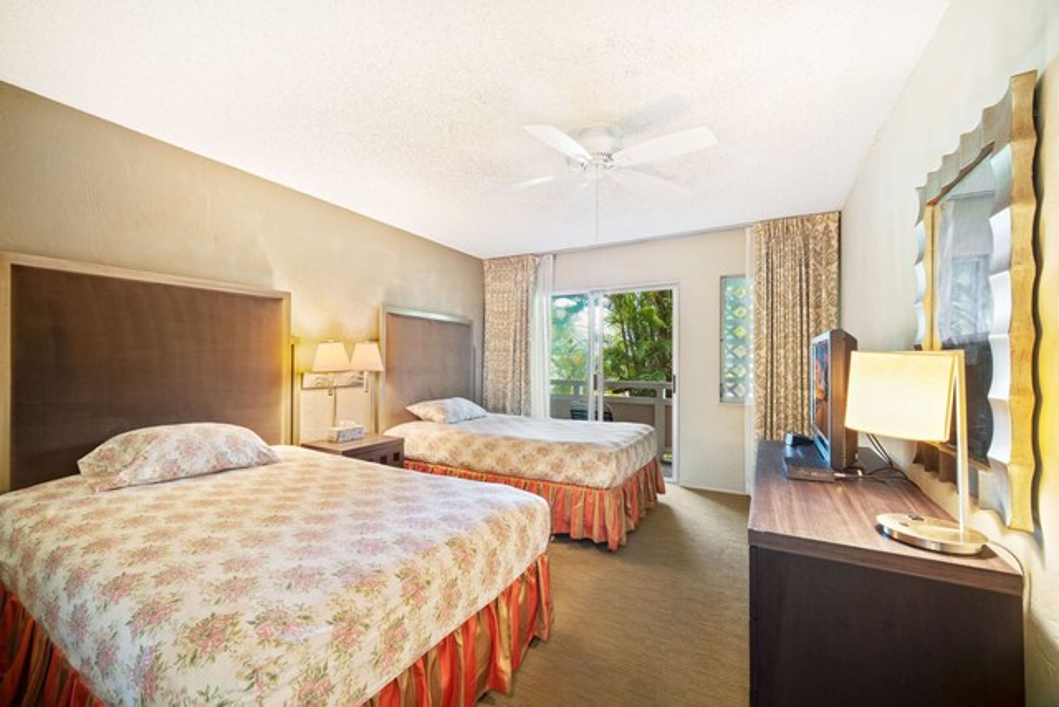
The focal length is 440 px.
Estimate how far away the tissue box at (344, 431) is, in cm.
343.6
